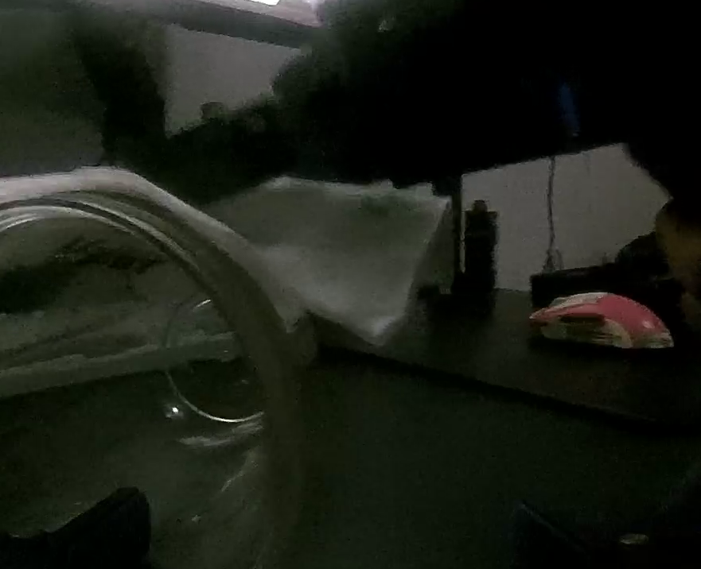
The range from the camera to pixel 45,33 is 0.600 meters.
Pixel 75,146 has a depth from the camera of 0.636 meters.
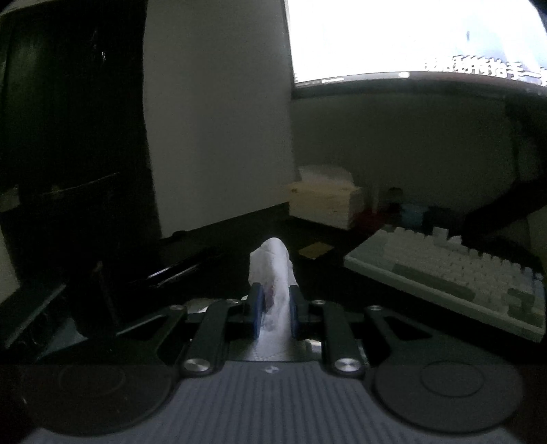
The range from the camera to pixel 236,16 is 0.752 meters.
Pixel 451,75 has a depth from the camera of 0.206 meters.
